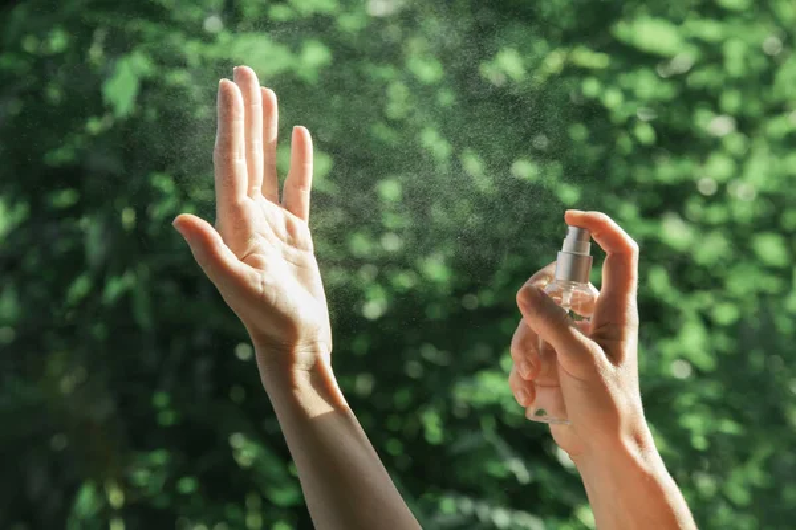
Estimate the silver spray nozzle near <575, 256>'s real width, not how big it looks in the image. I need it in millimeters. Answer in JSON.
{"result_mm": 18}
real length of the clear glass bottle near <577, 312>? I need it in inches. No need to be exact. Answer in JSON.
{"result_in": 5}
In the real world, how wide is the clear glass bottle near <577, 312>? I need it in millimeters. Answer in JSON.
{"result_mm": 33}
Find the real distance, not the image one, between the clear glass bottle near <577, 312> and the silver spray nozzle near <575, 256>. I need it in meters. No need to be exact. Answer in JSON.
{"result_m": 0.05}
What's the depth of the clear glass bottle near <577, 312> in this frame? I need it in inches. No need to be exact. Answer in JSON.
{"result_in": 34}
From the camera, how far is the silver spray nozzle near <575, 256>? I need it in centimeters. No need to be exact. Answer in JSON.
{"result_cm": 83}
